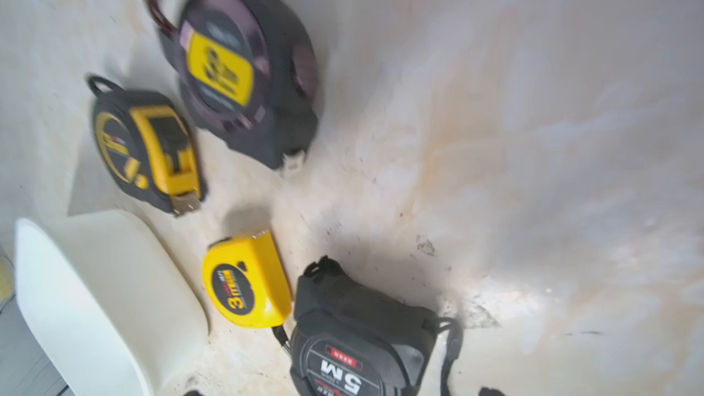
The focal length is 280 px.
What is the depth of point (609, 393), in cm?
11.7
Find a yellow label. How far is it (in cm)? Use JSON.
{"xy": [217, 67], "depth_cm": 11.2}
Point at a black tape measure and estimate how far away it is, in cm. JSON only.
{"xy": [237, 48], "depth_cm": 10.5}
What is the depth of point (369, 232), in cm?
14.6
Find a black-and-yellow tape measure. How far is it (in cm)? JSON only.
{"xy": [142, 137], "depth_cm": 16.4}
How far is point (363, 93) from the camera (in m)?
0.12
